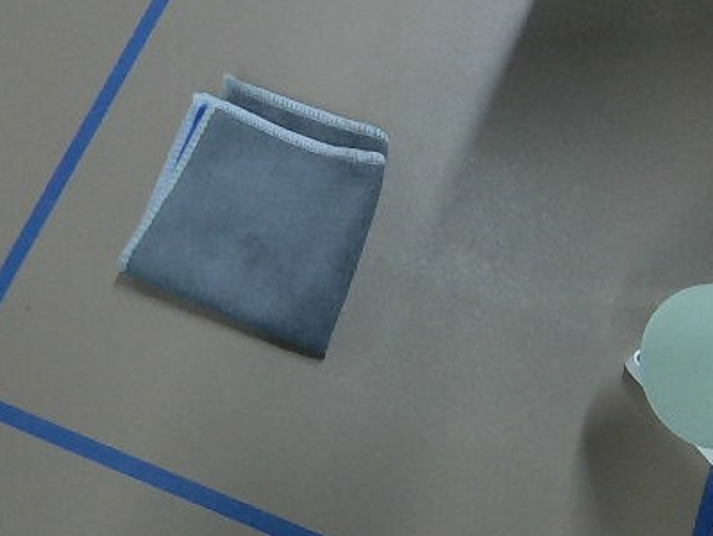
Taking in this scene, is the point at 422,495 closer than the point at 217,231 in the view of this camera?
Yes

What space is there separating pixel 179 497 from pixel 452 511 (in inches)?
5.60

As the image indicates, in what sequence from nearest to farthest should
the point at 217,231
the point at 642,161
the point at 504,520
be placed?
the point at 504,520, the point at 217,231, the point at 642,161

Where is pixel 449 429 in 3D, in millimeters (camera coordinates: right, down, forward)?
(49, 86, 438)

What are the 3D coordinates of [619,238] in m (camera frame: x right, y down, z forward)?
(0.149, -0.017, 0.477)

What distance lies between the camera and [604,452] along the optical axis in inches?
17.17

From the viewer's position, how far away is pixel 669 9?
1.738ft

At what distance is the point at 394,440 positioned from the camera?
435 mm

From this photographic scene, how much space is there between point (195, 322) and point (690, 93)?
0.325 meters

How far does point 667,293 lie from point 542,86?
145mm

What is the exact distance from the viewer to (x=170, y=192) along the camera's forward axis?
1.527ft

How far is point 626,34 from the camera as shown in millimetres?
523

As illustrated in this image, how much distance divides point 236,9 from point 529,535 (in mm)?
355

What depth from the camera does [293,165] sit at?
476mm

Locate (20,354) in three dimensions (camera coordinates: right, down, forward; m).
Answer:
(-0.184, 0.047, 0.446)

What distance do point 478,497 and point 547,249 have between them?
5.73 inches

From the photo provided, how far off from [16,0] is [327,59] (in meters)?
0.200

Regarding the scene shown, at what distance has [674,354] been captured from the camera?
36.4 cm

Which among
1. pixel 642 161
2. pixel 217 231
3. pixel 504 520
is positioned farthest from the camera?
pixel 642 161

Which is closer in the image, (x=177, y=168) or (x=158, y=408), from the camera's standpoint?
(x=158, y=408)

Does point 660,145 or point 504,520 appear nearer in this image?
point 504,520

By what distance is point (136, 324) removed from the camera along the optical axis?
45.3cm

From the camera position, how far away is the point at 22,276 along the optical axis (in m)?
0.461
